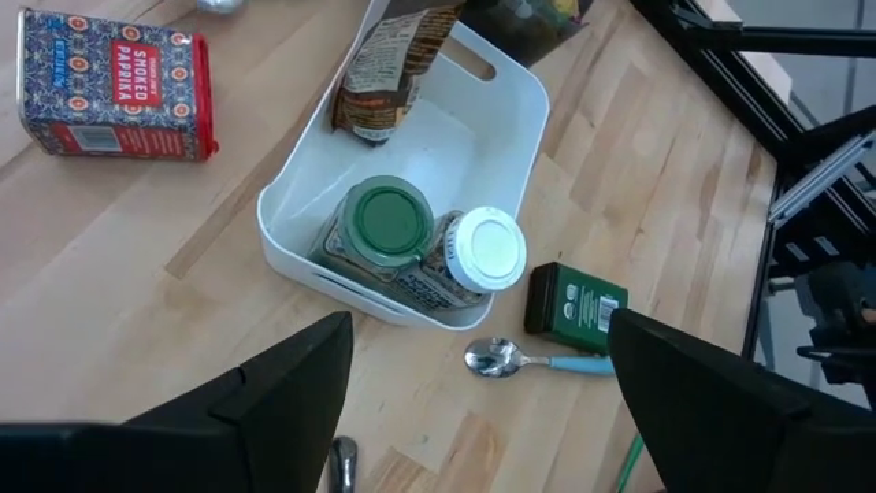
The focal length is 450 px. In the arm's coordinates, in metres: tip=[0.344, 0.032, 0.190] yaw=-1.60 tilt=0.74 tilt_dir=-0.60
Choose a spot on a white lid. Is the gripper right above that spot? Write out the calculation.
White lid: pixel (489, 247)
Spot straight below the gripper: (319, 352)
Error right in the image ≈ 0.061 m
Error up in the image ≈ 0.050 m
Image right, in the arm's axes = (cos(yaw), sin(yaw)) = (cos(-1.60), sin(-1.60)) = (-0.029, -1.000)
Image up, in the arm's axes = (-sin(yaw), cos(yaw)) = (1.000, -0.029)
Move = error right × image right + error up × image up = 0.061 × (-0.029, -1.000) + 0.050 × (1.000, -0.029) = (0.048, -0.062) m
New position = tip + move = (0.344, 0.032) + (0.048, -0.062) = (0.392, -0.030) m
Distance to move = √(0.048² + (-0.062)²) = 0.078 m
Lined up (within 0.02 m)? 0.078 ≥ 0.02, so no
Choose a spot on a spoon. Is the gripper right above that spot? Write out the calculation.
Spoon: pixel (520, 360)
Spot straight below the gripper: (319, 352)
Error right in the image ≈ 0.151 m
Error up in the image ≈ -0.005 m
Image right, in the arm's axes = (cos(yaw), sin(yaw)) = (cos(-1.60), sin(-1.60)) = (-0.029, -1.000)
Image up, in the arm's axes = (-sin(yaw), cos(yaw)) = (1.000, -0.029)
Move = error right × image right + error up × image up = 0.151 × (-0.029, -1.000) + (-0.005) × (1.000, -0.029) = (-0.009, -0.151) m
New position = tip + move = (0.344, 0.032) + (-0.009, -0.151) = (0.335, -0.119) m
Distance to move = √((-0.009)² + (-0.151)²) = 0.151 m
Lined up (within 0.02 m)? 0.151 ≥ 0.02, so no
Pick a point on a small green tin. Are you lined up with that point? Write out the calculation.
Small green tin: pixel (578, 304)
Spot straight below the gripper: (319, 352)
Error right in the image ≈ 0.196 m
Error up in the image ≈ 0.039 m
Image right, in the arm's axes = (cos(yaw), sin(yaw)) = (cos(-1.60), sin(-1.60)) = (-0.029, -1.000)
Image up, in the arm's axes = (-sin(yaw), cos(yaw)) = (1.000, -0.029)
Move = error right × image right + error up × image up = 0.196 × (-0.029, -1.000) + 0.039 × (1.000, -0.029) = (0.033, -0.197) m
New position = tip + move = (0.344, 0.032) + (0.033, -0.197) = (0.377, -0.165) m
Distance to move = √(0.033² + (-0.197)²) = 0.200 m
Lined up (within 0.02 m)? 0.200 ≥ 0.02, so no
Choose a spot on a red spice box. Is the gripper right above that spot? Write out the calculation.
Red spice box: pixel (118, 84)
Spot straight below the gripper: (319, 352)
Error right in the image ≈ -0.122 m
Error up in the image ≈ 0.133 m
Image right, in the arm's axes = (cos(yaw), sin(yaw)) = (cos(-1.60), sin(-1.60)) = (-0.029, -1.000)
Image up, in the arm's axes = (-sin(yaw), cos(yaw)) = (1.000, -0.029)
Move = error right × image right + error up × image up = -0.122 × (-0.029, -1.000) + 0.133 × (1.000, -0.029) = (0.137, 0.118) m
New position = tip + move = (0.344, 0.032) + (0.137, 0.118) = (0.481, 0.150) m
Distance to move = √(0.137² + 0.118²) = 0.181 m
Lined up (within 0.02 m)? 0.181 ≥ 0.02, so no
